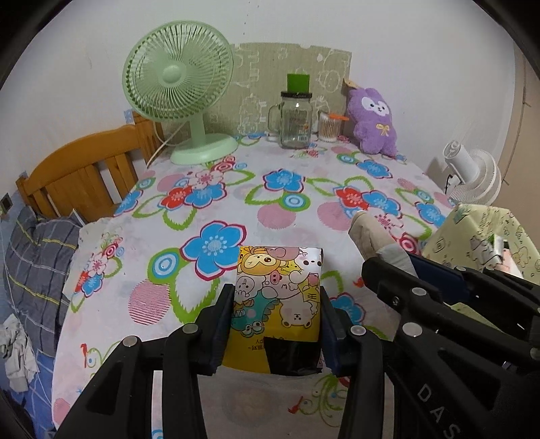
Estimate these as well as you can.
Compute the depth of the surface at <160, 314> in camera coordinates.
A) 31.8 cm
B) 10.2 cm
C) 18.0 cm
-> C)
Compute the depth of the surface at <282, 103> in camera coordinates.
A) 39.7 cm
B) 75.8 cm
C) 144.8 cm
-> A)
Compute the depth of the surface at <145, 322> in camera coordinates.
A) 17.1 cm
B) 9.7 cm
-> A)
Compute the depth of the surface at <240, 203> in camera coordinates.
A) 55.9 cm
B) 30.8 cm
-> B)
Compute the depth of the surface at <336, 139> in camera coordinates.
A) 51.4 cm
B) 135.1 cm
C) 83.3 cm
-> A)
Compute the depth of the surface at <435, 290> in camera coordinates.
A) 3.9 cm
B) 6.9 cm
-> B)
